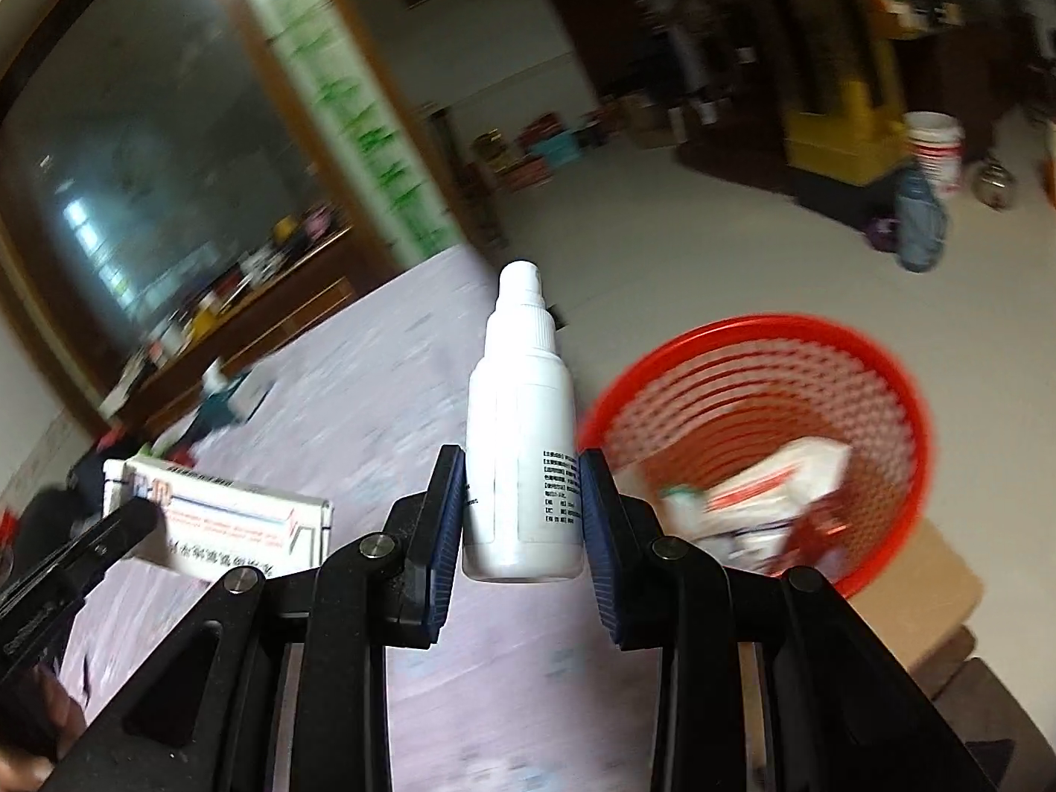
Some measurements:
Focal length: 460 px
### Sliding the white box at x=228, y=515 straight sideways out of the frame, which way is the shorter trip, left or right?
left

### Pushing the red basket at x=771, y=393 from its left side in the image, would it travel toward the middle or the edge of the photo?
the edge

